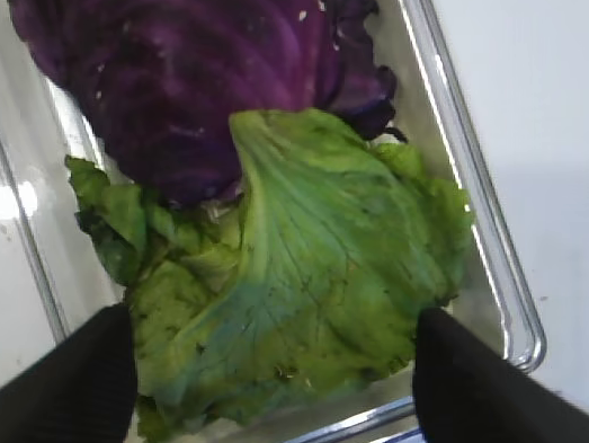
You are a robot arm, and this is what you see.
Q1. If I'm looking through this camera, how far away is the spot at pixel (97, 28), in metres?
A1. Around 0.170m

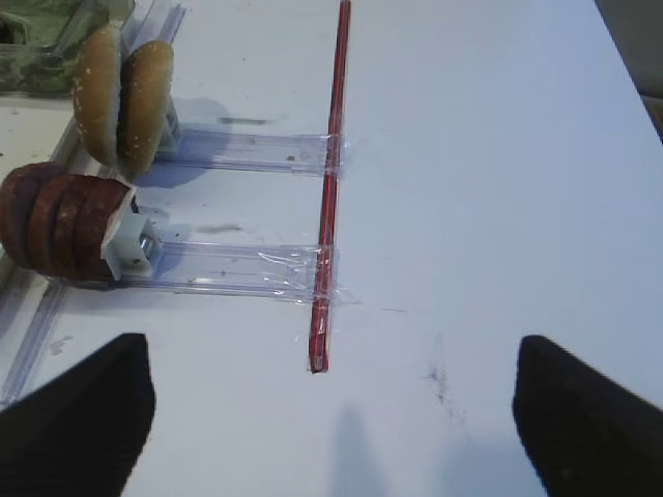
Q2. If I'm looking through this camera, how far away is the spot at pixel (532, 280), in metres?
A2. Around 0.335m

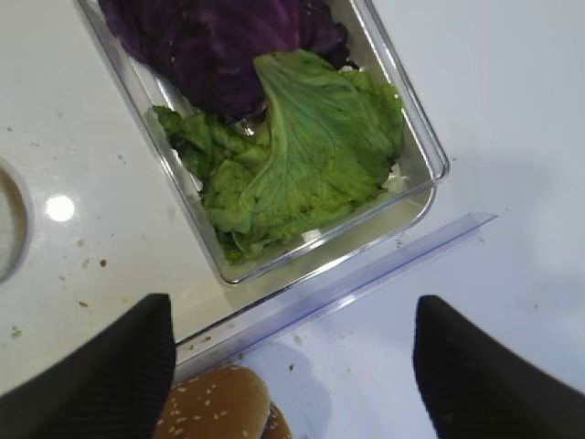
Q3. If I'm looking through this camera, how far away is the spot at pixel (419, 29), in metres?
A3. Around 0.288m

